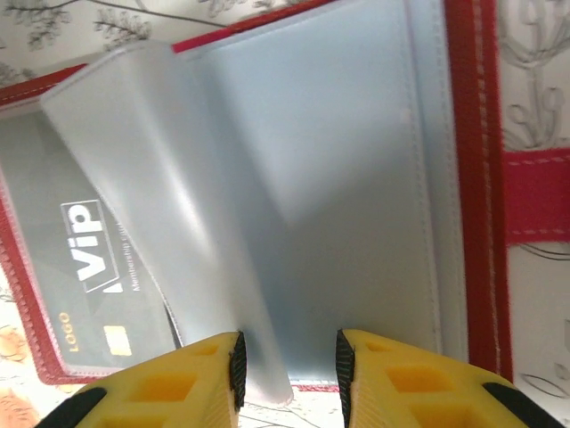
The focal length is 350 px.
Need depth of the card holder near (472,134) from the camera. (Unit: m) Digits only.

0.079

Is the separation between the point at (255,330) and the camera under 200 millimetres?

Yes

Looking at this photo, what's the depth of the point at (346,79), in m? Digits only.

0.078

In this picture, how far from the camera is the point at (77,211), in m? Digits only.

0.105

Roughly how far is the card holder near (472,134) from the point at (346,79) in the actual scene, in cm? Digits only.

3.2

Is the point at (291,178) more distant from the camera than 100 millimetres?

No

